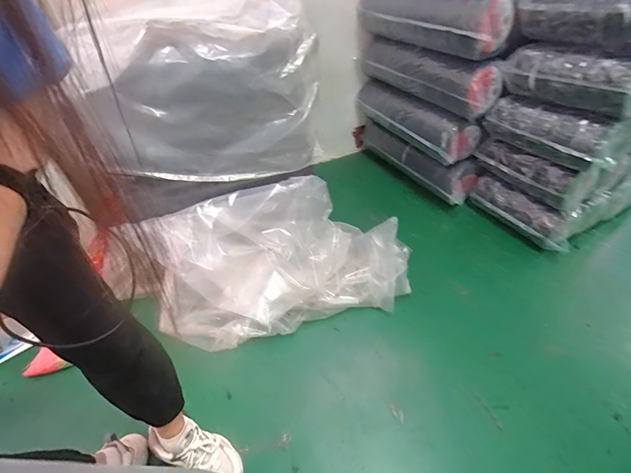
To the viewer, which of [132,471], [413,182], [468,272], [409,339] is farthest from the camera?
[413,182]

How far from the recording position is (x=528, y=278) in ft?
3.832

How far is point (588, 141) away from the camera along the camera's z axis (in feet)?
3.112

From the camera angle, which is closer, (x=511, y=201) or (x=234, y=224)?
(x=234, y=224)

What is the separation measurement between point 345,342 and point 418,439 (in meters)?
0.311

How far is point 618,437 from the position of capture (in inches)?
29.97

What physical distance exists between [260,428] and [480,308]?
77.5cm

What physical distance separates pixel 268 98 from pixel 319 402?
96.6 cm

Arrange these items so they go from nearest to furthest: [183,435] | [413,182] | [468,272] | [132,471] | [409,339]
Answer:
[132,471]
[183,435]
[409,339]
[468,272]
[413,182]

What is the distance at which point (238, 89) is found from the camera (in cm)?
107.4

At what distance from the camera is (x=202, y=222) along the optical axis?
1.074 meters

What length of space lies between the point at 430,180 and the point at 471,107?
1.190ft

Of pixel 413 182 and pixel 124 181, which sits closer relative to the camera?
pixel 124 181

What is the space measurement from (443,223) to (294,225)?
0.684 meters

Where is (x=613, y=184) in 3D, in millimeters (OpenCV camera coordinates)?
(1151, -202, 1243)

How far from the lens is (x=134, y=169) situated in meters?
1.028

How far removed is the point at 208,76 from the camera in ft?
3.428

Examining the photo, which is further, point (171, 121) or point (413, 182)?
point (413, 182)

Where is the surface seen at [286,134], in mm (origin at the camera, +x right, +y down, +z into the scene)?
(-104, -360, 1139)

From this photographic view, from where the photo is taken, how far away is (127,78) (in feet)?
3.220

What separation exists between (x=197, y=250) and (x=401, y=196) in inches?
37.70

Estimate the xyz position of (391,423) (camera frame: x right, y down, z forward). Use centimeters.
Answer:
(19.6, 48.3, 83.4)

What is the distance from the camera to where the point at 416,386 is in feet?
2.944
